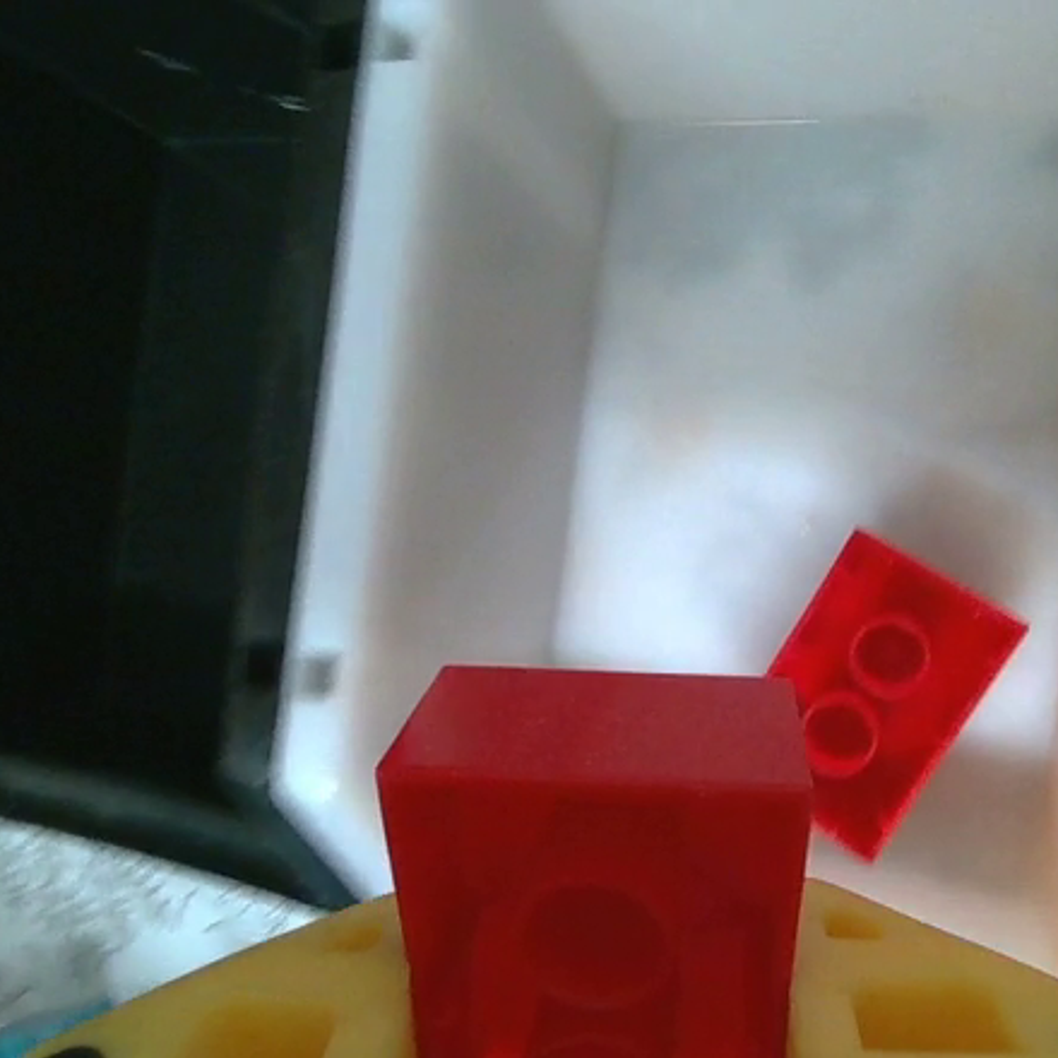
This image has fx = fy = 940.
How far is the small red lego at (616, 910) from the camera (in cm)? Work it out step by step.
True size: about 2.7 cm
Endpoints: (400, 910), (797, 910)
Size in the image = 797 - 400 = 397 px
Distance = focal length * true size / size in the image = 940 * 2.7 / 397 = 6.4 cm
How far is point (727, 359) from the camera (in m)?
0.188
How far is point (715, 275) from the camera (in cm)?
18.9
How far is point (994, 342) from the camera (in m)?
0.172
